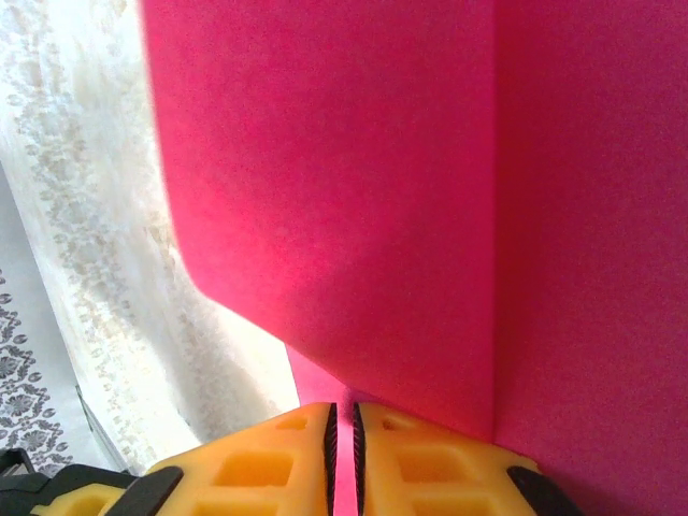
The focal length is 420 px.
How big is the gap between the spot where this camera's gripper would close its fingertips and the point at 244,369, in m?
0.06

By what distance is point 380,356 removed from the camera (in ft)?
0.28

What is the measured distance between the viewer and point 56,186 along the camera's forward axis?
11.13 inches

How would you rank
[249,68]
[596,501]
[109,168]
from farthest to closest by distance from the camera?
[109,168] > [249,68] > [596,501]

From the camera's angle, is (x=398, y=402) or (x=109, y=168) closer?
(x=398, y=402)

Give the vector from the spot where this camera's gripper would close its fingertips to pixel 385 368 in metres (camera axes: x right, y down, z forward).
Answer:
(0.008, -0.014, -0.007)

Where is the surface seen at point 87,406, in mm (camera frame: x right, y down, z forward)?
(-346, 195, 565)

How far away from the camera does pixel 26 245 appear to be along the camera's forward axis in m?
0.54

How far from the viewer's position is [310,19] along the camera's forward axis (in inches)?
2.81

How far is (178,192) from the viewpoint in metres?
0.13

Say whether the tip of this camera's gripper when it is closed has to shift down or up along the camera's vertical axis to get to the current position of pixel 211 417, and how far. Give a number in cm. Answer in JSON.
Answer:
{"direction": "down", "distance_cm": 3.1}

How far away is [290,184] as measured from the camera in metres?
0.09

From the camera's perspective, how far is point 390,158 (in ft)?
0.23

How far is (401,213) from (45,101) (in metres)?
0.25

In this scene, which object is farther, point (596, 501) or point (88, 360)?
point (88, 360)

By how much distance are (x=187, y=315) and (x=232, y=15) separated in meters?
0.11

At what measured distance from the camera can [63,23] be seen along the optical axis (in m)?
0.17

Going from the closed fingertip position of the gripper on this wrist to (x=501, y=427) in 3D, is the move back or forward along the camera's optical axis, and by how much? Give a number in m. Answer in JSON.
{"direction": "back", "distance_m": 0.022}

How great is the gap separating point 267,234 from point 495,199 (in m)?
0.06

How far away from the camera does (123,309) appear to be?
0.794 ft

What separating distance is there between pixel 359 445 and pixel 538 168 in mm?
58

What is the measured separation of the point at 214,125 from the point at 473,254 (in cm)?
7.2

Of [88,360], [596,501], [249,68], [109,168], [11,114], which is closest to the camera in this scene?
[596,501]

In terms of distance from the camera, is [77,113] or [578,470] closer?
[578,470]

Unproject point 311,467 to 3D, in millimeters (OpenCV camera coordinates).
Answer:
(-5, 31, 64)

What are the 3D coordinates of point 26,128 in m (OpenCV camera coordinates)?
(-0.230, -0.097, 0.302)

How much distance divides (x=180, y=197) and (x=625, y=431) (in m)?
0.13
